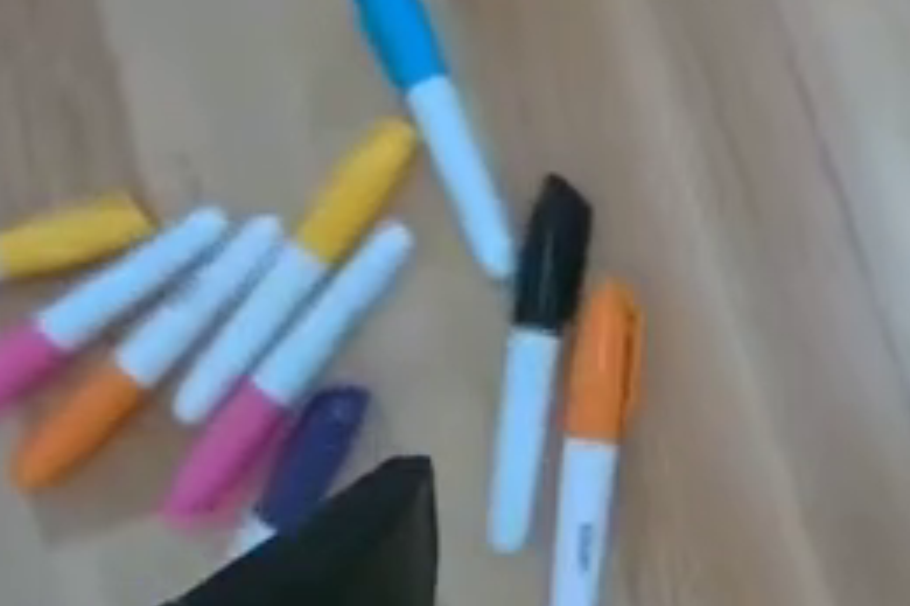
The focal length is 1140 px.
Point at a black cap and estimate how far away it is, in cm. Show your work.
Pixel: (554, 243)
Edges: (540, 326), (566, 181)
Span in pixels = √((566 - 540)² + (326 - 181)²) = 147 px
Actual span ≈ 3.5 cm
Depth = focal length · actual span / span in pixels = 1140 · 3.5 / 147 = 27.1 cm
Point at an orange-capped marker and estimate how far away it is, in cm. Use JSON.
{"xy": [610, 338], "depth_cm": 26.1}
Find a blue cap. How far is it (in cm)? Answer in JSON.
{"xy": [393, 12], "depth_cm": 27.4}
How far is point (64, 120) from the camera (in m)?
0.290
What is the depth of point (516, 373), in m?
0.262
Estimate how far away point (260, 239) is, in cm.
27.4
